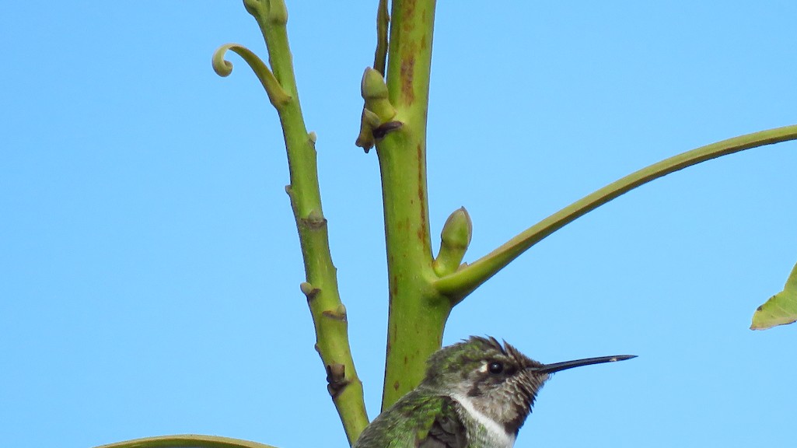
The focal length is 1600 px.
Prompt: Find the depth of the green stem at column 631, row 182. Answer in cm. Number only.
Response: 26.0

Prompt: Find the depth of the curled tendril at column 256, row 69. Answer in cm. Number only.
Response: 28.3

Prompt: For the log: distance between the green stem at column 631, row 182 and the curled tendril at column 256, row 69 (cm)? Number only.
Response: 7.1

